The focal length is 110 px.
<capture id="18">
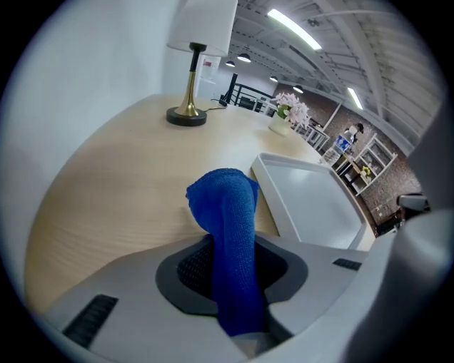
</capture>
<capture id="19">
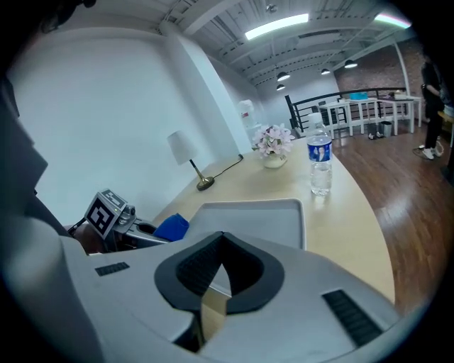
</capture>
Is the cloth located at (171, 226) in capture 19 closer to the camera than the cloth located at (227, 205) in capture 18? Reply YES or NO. NO
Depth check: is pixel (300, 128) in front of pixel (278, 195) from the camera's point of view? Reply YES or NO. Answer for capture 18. NO
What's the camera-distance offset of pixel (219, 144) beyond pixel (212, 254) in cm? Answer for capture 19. 124.3 cm
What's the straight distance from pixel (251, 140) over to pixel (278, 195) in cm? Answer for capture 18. 23.6 cm
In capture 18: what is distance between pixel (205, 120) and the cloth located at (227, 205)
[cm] 32.5 cm
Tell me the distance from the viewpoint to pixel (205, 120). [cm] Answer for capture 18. 32.1 cm
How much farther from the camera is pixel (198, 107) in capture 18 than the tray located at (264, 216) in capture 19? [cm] 13.9 cm
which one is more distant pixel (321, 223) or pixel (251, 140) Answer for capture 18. Pixel (251, 140)
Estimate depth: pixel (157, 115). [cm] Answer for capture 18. 29.0 cm
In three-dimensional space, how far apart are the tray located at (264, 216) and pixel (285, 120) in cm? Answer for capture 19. 555.8 cm
